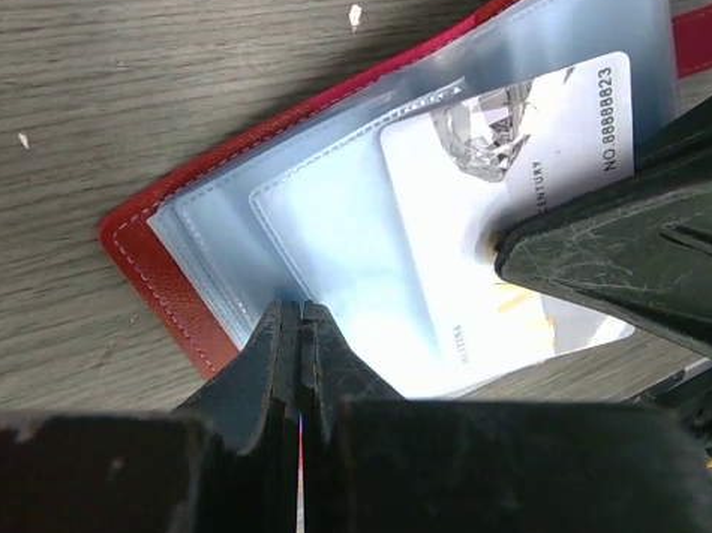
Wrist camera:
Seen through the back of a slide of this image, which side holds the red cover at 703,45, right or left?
Left
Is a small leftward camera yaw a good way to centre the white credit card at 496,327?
No
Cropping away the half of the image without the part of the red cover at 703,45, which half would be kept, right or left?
Right
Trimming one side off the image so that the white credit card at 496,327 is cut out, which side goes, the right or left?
Right
